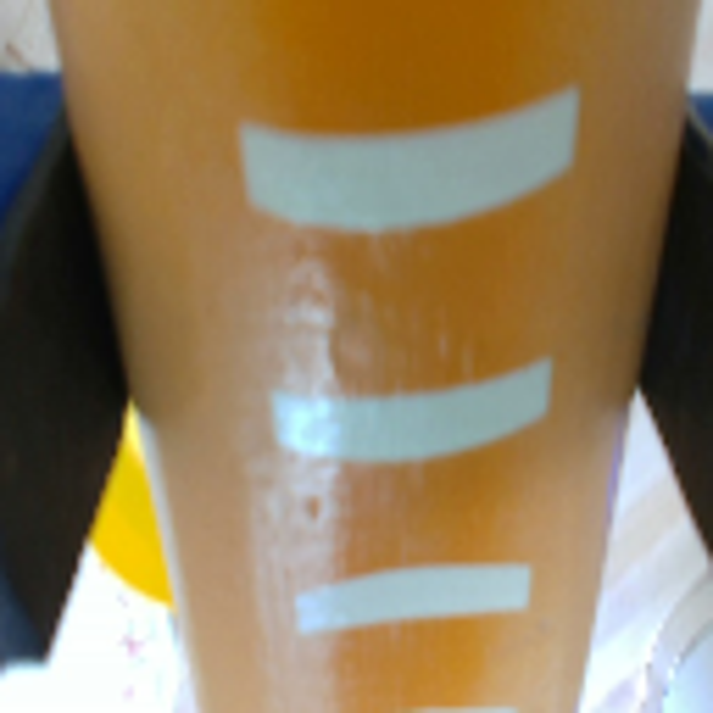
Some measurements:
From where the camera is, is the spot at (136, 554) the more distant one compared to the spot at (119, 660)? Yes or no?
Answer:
no
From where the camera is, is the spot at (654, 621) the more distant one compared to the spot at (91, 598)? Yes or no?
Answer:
yes
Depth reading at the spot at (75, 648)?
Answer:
roughly 36.1 centimetres
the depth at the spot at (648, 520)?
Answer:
roughly 37.7 centimetres
